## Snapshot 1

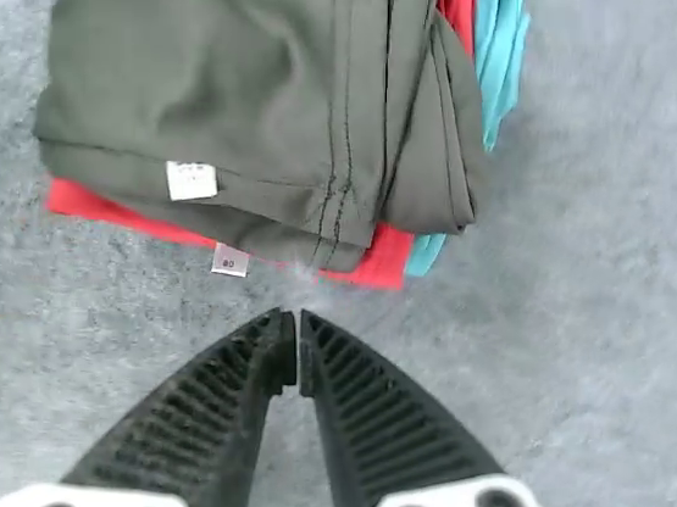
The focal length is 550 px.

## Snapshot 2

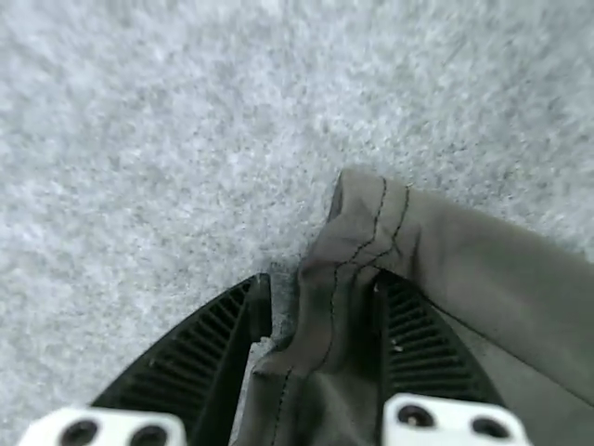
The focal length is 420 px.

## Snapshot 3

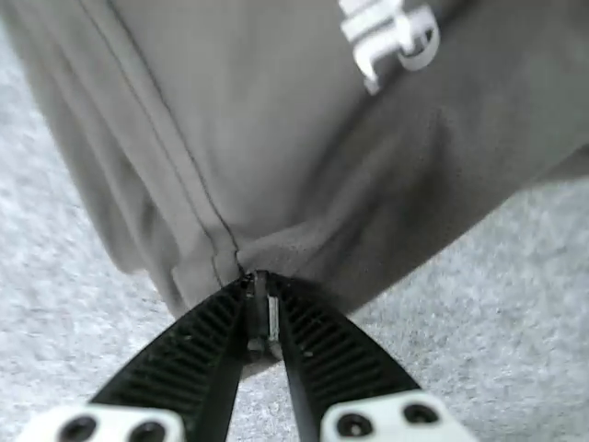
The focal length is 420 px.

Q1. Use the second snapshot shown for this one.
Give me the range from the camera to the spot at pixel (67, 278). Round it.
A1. Approximately 13 centimeters.

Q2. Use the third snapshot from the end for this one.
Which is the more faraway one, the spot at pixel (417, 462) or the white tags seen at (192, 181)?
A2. The white tags seen at (192, 181).

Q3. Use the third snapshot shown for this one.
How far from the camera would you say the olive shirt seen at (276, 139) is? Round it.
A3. Approximately 13 centimeters.

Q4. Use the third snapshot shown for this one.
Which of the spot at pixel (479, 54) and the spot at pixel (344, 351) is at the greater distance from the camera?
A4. The spot at pixel (479, 54).

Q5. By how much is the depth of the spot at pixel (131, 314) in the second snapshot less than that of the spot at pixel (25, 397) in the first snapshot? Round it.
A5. 17 centimeters.

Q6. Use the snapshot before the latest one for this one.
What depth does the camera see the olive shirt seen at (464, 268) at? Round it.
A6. Approximately 12 centimeters.

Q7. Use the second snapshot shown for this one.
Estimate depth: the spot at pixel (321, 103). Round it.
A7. Approximately 12 centimeters.

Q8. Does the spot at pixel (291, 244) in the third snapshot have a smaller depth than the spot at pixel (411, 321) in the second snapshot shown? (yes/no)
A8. No.

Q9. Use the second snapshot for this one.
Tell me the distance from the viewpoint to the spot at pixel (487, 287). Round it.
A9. Approximately 13 centimeters.

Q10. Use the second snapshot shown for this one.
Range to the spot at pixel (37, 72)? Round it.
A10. Approximately 11 centimeters.

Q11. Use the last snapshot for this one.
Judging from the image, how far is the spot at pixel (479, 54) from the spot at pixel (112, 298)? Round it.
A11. Approximately 16 centimeters.

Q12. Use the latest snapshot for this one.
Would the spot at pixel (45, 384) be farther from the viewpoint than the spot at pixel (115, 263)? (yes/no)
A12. Yes.

